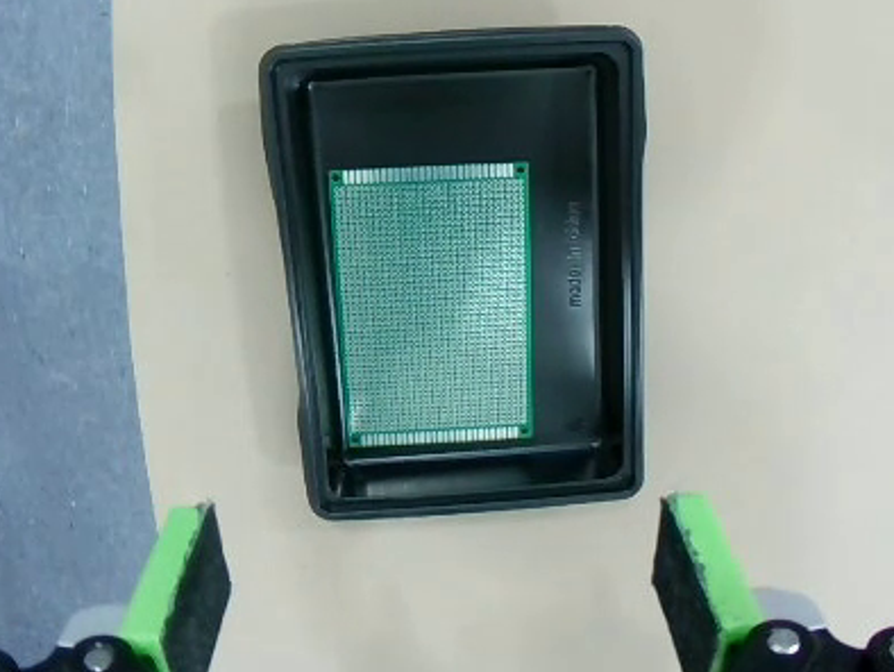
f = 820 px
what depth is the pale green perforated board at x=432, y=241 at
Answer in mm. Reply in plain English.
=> The pale green perforated board at x=432, y=241 is at a depth of 325 millimeters.
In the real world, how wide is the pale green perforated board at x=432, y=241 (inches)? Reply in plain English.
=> To fit around the pale green perforated board at x=432, y=241, the fingers should spread 3.1 inches.
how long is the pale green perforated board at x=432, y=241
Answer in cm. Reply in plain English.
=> The real-world length of the pale green perforated board at x=432, y=241 comes to approximately 11.7 centimeters.
